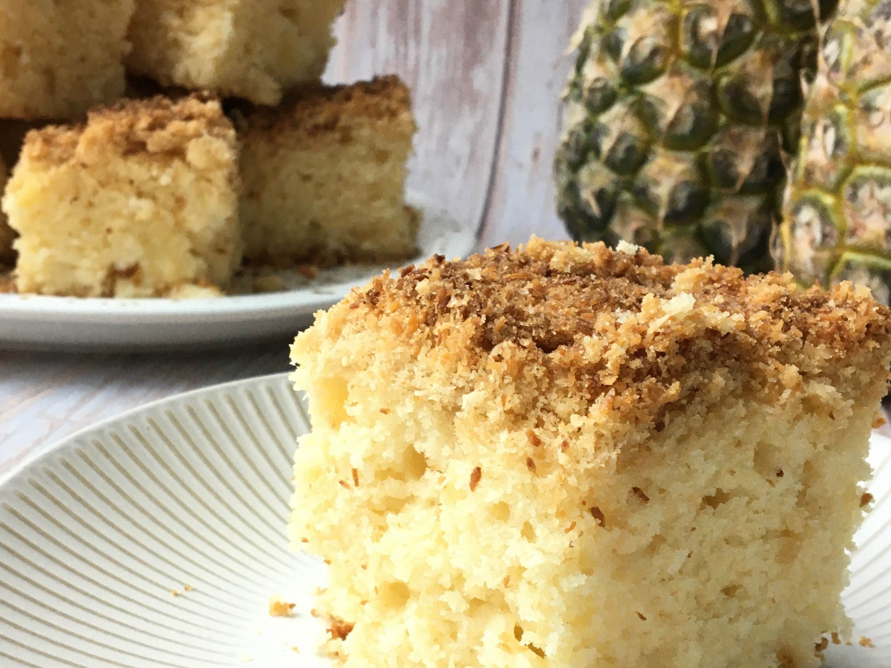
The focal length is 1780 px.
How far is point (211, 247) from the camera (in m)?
0.544
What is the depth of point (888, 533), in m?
0.425
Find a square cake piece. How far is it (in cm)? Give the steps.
Pixel: (129, 202)
Edge pixels: (19, 234), (237, 170)
Size in pixels = sqrt((237 - 19)**2 + (234 - 170)**2) = 227 px
Physical size ~ 6.8 cm
Distance = focal length * physical size / size in pixels = 1780 * 6.8 / 227 = 53.3 cm
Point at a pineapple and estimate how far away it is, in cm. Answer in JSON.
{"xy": [695, 85], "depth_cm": 56.4}
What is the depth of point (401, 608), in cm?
38.1
